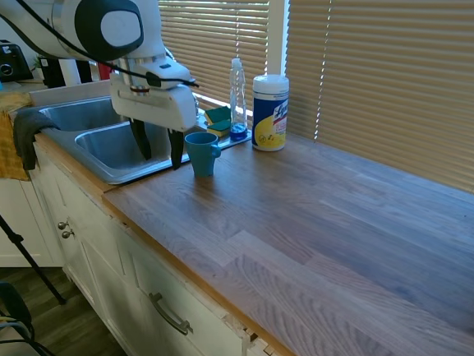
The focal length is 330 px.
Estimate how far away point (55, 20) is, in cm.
44.3
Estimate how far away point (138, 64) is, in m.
0.540
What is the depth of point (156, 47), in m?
0.544
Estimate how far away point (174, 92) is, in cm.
54.8
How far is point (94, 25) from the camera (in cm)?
43.2
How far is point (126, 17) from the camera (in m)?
0.461
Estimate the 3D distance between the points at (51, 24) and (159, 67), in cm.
16.0
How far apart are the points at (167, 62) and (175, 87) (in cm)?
5.9
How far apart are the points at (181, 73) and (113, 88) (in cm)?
16.9
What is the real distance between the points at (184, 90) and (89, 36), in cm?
16.6
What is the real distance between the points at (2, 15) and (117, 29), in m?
0.160
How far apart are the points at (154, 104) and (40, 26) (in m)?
0.196
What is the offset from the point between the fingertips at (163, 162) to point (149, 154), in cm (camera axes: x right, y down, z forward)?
-3.3, -1.8, 1.7
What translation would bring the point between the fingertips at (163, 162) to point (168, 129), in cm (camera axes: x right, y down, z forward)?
3.1, -5.3, -8.0
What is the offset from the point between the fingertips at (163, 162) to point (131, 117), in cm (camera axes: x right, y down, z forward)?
-5.7, -8.7, -3.2
